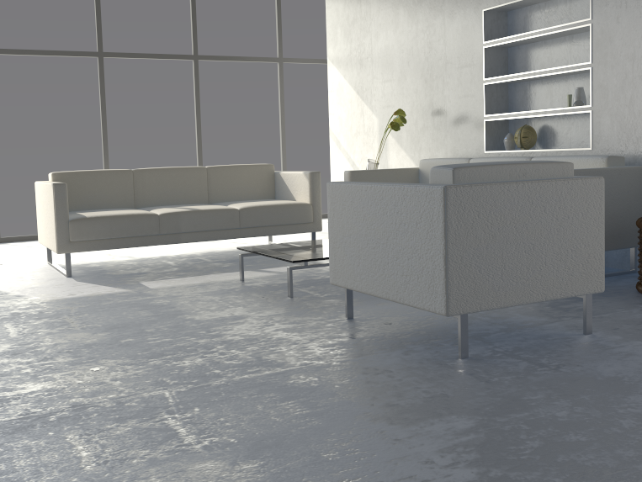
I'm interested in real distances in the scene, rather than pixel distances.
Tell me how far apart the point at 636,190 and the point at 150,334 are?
2.68 m

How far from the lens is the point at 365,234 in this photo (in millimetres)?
2911

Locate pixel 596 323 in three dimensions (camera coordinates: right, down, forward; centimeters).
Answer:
(110, 33, 304)

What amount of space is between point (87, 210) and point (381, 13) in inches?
116

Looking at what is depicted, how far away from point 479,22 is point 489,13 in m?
0.09

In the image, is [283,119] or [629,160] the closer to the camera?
[629,160]

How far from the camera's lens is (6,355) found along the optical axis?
2.77 meters

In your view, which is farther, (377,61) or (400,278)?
(377,61)

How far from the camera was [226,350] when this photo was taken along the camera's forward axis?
9.07ft

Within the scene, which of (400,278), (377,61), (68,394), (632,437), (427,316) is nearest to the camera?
(632,437)

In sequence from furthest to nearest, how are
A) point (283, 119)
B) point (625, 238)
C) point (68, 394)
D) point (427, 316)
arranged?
point (283, 119), point (625, 238), point (427, 316), point (68, 394)

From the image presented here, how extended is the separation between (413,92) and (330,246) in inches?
122

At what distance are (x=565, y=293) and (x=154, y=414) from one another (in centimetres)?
154

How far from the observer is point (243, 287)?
409cm

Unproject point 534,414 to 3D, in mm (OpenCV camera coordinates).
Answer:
(568, 461, 2026)

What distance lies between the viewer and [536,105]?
16.7 ft

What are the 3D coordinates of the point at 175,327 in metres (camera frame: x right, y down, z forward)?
(-0.62, 0.37, 3.16)

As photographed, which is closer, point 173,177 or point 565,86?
point 565,86

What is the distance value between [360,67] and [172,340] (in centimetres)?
422

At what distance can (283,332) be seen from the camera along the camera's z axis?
3017mm

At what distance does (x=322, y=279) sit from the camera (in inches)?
168

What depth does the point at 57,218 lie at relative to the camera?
455 centimetres

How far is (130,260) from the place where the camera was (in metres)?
5.33
